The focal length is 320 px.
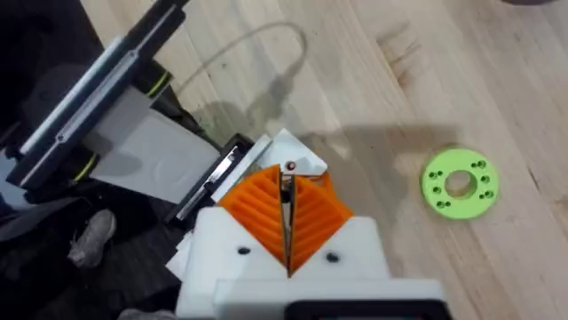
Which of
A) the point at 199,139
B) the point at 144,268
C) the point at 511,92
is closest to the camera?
the point at 199,139

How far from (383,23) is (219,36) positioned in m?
0.23

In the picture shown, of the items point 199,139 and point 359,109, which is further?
point 359,109

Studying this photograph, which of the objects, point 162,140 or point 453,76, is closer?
point 162,140

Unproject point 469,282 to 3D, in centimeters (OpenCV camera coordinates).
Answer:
(23.8, 16.6, 42.6)

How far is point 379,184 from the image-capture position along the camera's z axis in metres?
0.44

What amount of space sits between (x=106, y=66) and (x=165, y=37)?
0.103 ft

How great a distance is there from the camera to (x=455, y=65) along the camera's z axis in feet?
1.34

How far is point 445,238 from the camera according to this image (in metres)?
0.43

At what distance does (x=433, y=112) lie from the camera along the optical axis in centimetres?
41.8

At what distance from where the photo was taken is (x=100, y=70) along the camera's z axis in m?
0.16

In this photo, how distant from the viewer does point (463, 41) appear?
40.6 cm

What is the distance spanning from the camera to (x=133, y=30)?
158mm

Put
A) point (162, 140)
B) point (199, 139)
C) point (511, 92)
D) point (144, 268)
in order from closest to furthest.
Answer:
point (162, 140)
point (199, 139)
point (511, 92)
point (144, 268)

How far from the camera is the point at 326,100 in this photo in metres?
0.44

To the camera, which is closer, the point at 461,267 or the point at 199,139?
the point at 199,139

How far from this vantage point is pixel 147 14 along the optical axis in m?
0.16

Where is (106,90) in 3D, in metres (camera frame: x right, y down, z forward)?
(-0.089, -0.032, 0.159)

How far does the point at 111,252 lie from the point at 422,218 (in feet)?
5.27

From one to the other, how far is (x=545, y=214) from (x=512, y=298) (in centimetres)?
11.6

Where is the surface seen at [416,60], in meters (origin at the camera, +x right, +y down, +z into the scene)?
(0.166, -0.123, 0.417)

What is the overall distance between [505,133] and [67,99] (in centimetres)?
45.3

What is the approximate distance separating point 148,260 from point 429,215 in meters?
1.49
